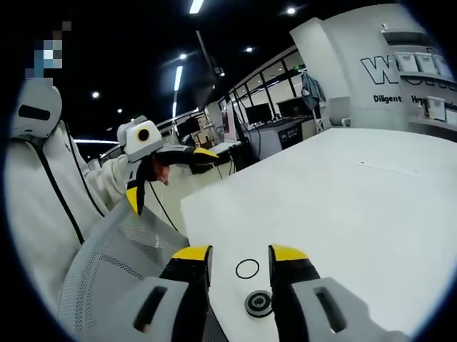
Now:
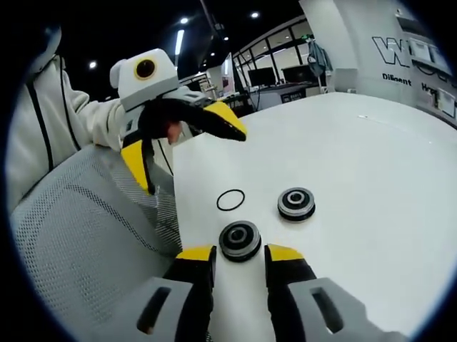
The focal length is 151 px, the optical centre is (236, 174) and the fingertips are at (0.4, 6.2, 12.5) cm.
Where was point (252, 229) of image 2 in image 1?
[268, 296]
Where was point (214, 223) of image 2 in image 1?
[236, 289]
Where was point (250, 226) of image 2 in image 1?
[267, 294]
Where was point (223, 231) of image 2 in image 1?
[247, 298]
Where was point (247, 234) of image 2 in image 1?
[266, 301]
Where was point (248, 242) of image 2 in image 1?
[267, 306]
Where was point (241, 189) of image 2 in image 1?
[255, 259]
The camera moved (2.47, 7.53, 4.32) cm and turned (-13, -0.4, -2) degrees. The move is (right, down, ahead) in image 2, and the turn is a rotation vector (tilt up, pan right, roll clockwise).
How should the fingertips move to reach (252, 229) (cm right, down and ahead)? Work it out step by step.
Match in image 1: (268, 296)
Lens distortion: too large to triangulate
Estimated depth ≈ 14.3 cm
Right of the camera ≈ 1.6 cm
Down from the camera ≈ 5.4 cm
From the fingertips = (right, down, depth) − fingertips = (1.6, 5.4, 14.3) − (0.4, 6.2, 12.5) = (1.2, -0.8, 1.8) cm
Between the fingers? no
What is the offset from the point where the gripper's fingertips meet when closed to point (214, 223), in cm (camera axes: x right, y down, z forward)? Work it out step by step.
Match in image 1: (236, 289)
Lens distortion: large, but it has little effect on this depth
Without the rotation = (236, 289) rotated by (13, 0.4, 2) degrees = (234, 242)
Shift in x = 234 − 214 = 20 px
Pixels from centre = 234 − 236 = -2 px
Depth = (focal length × move right − pixels from centre × move ahead) / shift = (151 × 2.47 − (-2) × 4.32) / 20 = (372.97 − (-8.64)) / 20 = 381.61 / 20 = 19.1 cm
Right of the camera ≈ -2.9 cm
Down from the camera ≈ 6.4 cm
From the fingertips = (right, down, depth) − fingertips = (-2.9, 6.4, 19.1) − (0.4, 6.2, 12.5) = (-3.3, 0.2, 6.6) cm
Between the fingers? no
